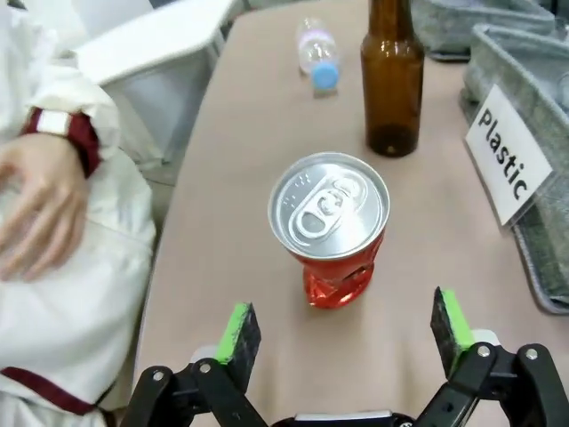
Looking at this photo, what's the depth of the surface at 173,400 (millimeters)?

Estimated at 90 millimeters.

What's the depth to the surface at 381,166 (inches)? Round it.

12 inches, roughly.

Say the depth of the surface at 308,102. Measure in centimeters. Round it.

Estimated at 38 centimeters.

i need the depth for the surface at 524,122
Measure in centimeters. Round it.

About 19 centimeters from the camera.

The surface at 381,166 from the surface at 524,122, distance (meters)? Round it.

approx 0.14 meters

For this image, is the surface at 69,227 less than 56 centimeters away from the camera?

yes

